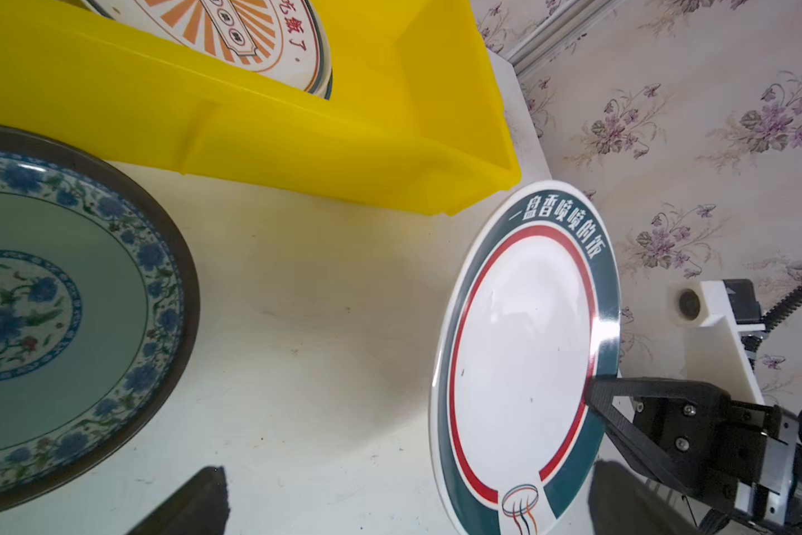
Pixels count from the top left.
how much sideways and how much vertical for the gripper to target the teal floral plate near [0, 312]
In cm, please.
left 17.6; up 0.1
